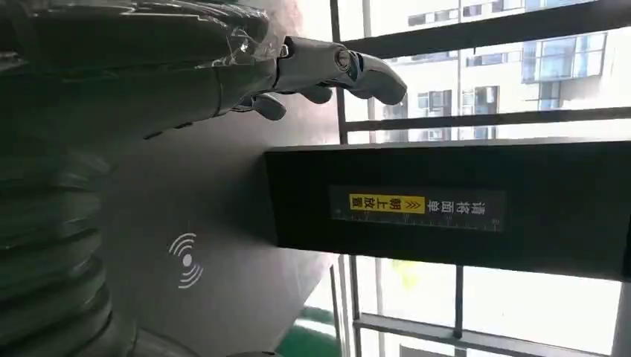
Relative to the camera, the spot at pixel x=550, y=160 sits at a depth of 32 cm.
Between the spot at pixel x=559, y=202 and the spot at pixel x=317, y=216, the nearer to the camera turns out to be the spot at pixel x=559, y=202.
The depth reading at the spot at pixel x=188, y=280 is 31 cm.
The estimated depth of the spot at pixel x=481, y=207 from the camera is 35 cm.
